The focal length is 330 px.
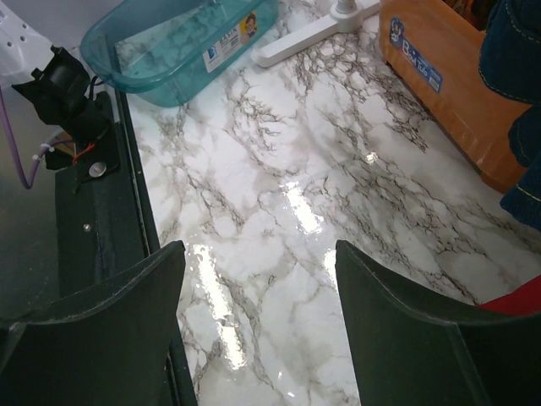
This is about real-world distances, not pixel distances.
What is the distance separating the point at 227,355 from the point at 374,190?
0.875 feet

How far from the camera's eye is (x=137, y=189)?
50.6 centimetres

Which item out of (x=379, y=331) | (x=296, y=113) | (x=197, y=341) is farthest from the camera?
(x=296, y=113)

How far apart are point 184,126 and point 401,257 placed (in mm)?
387

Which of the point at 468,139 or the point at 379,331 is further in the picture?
the point at 468,139

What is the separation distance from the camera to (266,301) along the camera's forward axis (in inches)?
15.26

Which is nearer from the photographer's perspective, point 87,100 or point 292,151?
point 292,151

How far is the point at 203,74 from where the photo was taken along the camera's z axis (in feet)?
1.817

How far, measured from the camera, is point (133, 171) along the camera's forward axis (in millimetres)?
526

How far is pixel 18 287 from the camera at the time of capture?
0.460 meters

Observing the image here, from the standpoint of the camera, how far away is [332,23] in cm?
56.9

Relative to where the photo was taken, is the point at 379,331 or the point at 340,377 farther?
the point at 340,377

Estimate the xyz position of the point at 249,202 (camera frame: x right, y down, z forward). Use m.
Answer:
(-0.031, -0.003, 0.456)

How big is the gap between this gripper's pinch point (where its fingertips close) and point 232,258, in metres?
0.280

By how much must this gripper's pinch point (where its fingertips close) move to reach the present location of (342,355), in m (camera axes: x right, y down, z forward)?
(0.080, 0.139, 0.197)

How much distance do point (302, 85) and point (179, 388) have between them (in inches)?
18.19

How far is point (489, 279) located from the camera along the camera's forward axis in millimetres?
354

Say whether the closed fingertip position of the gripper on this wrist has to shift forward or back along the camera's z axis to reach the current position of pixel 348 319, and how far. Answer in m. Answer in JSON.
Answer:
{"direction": "back", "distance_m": 0.028}

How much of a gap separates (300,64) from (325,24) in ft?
0.275

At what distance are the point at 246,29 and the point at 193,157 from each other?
24.5 cm

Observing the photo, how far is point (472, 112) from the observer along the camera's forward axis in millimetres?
357

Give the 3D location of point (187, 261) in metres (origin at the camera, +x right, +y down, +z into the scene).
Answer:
(-0.111, 0.074, 0.431)

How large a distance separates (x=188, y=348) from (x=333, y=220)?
23.0 cm

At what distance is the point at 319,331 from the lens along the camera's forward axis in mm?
362

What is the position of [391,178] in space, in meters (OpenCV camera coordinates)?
(0.155, -0.035, 0.433)

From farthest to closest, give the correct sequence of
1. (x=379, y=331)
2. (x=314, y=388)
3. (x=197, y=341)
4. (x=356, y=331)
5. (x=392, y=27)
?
1. (x=392, y=27)
2. (x=197, y=341)
3. (x=314, y=388)
4. (x=356, y=331)
5. (x=379, y=331)

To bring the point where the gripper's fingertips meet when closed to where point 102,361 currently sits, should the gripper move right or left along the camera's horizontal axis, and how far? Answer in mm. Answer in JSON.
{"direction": "left", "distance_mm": 33}
